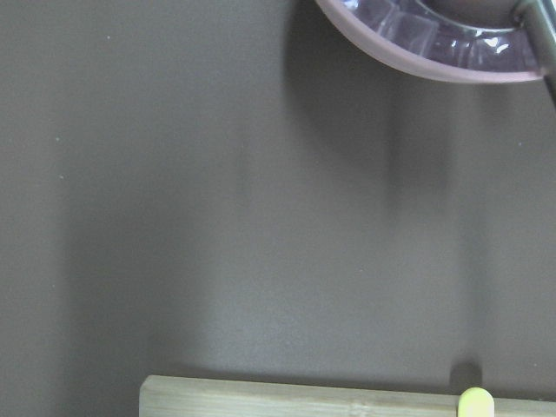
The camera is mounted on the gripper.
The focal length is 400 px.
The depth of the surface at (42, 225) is 27 cm.
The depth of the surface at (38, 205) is 27 cm.
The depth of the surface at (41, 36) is 26 cm.
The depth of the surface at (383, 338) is 27 cm.
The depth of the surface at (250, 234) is 27 cm.
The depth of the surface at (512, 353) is 27 cm.
